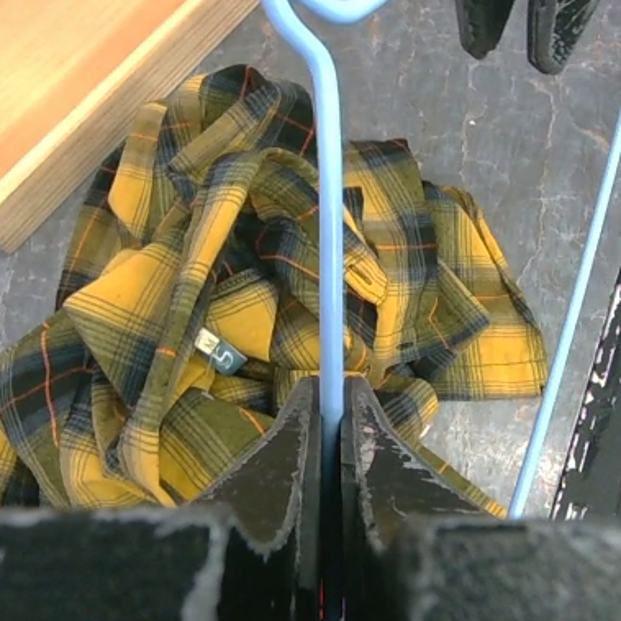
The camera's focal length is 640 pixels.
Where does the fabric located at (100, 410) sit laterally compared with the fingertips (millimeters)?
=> Just about 127mm to the left.
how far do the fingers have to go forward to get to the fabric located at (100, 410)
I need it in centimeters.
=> About 9.4cm, forward only.
